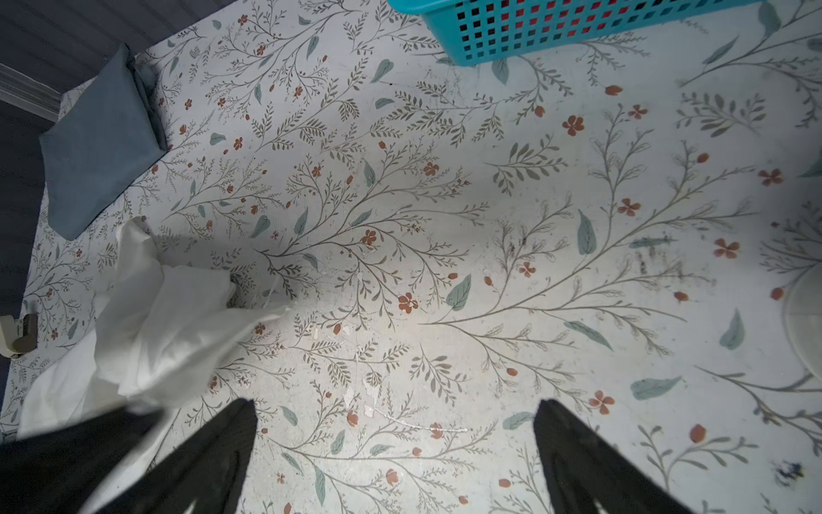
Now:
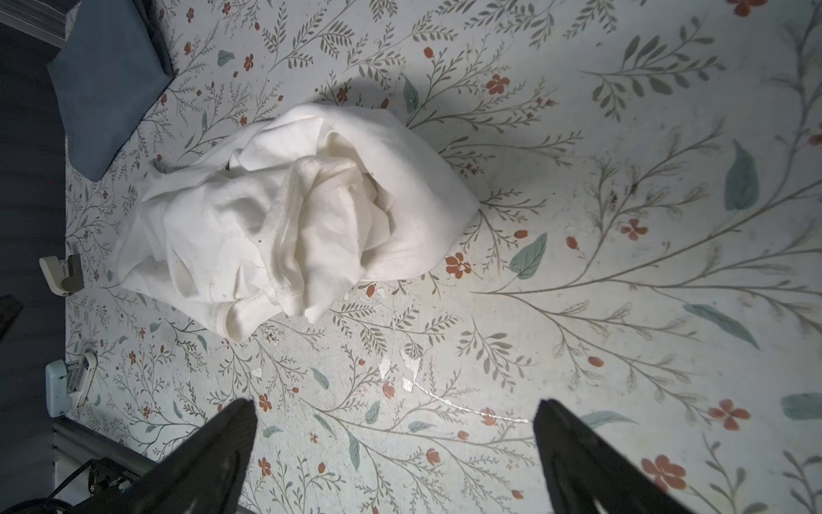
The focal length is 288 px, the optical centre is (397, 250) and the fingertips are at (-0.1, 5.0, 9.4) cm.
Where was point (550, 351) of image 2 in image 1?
[479, 367]
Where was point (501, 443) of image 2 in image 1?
[448, 453]
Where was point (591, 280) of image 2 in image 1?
[503, 308]
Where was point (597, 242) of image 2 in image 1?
[505, 280]
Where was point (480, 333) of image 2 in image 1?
[427, 357]
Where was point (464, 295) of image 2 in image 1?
[413, 327]
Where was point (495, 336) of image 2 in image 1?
[438, 358]
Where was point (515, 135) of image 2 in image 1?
[444, 204]
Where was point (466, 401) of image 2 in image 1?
[417, 419]
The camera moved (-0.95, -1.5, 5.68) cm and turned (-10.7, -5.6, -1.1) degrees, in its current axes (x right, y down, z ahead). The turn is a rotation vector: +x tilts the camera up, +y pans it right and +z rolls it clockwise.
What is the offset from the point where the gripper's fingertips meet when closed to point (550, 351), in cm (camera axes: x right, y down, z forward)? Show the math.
In image 1: (479, 367)
Lens distortion: small
Without the rotation = (479, 367) rotated by (10.7, 5.6, 1.1) degrees = (503, 312)
Parallax in x = 503 − 550 = -47 px
Pixels from centre = 503 − 397 = 106 px
Depth = (focal length × move right − pixels from centre × move ahead) ÷ parallax = (288 × (-0.95) − 106 × 5.68) ÷ (-47) = (-273.6 − 602.08) ÷ (-47) = -875.68 ÷ (-47) = 18.6 cm
Right of the camera ≈ 9.9 cm
Down from the camera ≈ 6.1 cm
From the fingertips = (right, down, depth) − fingertips = (9.9, 6.1, 18.6) − (-0.1, 5.0, 9.4) = (10.0, 1.1, 9.2) cm
Between the fingers? no
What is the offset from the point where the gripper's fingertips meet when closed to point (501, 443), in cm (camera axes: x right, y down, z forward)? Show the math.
In image 1: (448, 453)
Lens distortion: small
Without the rotation = (448, 453) rotated by (10.7, 5.6, 1.1) degrees = (468, 385)
Parallax in y = 385 − 443 = -58 px
Pixels from centre = 385 − 250 = 135 px
Depth = (focal length × move down − pixels from centre × move ahead) ÷ parallax = (288 × (-1.5) − 135 × 5.68) ÷ (-58) = (-432 − 766.8) ÷ (-58) = -1198.8 ÷ (-58) = 20.7 cm
Right of the camera ≈ 7.5 cm
Down from the camera ≈ 13.0 cm
From the fingertips = (right, down, depth) − fingertips = (7.5, 13.0, 20.7) − (-0.1, 5.0, 9.4) = (7.6, 8.0, 11.3) cm
Between the fingers? no
